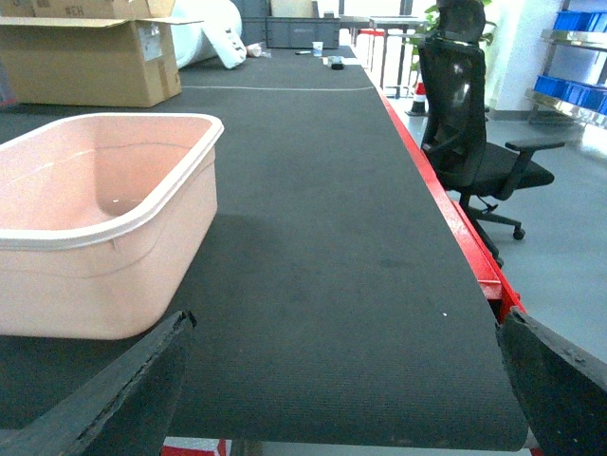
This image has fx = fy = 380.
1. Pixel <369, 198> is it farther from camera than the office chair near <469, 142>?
no
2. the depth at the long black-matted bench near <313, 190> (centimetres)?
69.8 centimetres
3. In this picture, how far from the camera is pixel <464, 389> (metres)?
0.344 metres
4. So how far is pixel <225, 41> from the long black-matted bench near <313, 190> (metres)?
1.562 metres
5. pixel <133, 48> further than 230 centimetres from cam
no
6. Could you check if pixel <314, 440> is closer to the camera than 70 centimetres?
yes
